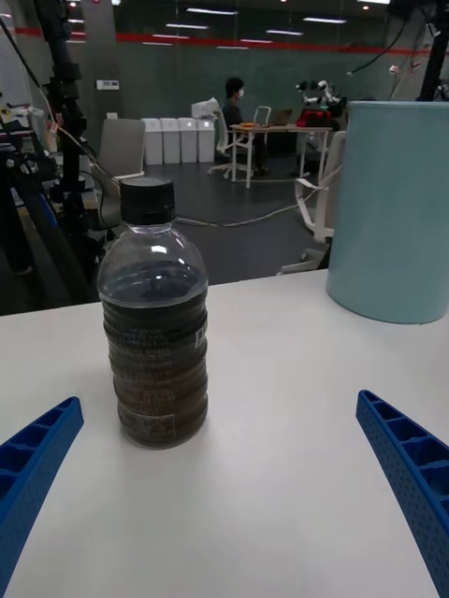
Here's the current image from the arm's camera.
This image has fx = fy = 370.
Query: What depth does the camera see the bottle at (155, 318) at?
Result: Around 21.1 cm.
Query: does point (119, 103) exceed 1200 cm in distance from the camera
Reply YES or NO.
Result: NO.
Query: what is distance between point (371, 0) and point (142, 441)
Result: Around 865.3 cm.
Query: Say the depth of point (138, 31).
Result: Around 576.7 cm.
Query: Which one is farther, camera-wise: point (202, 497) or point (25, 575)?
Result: Point (202, 497).
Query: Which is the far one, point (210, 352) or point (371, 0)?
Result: Point (371, 0).
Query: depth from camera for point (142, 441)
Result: Around 26.1 cm.
